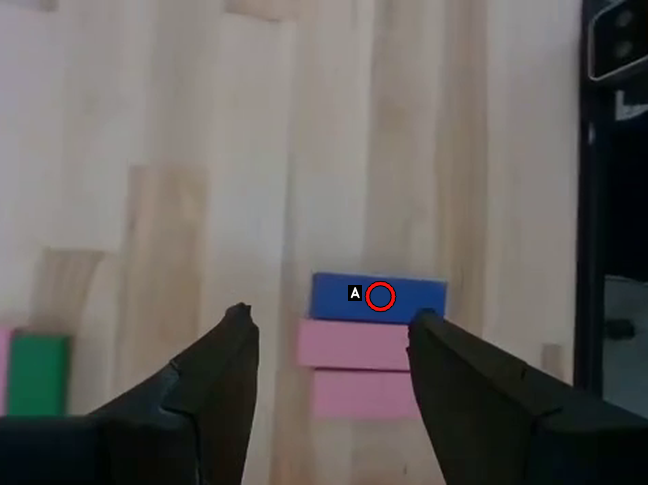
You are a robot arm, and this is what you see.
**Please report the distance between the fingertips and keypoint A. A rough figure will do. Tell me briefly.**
It measures 14 centimetres.

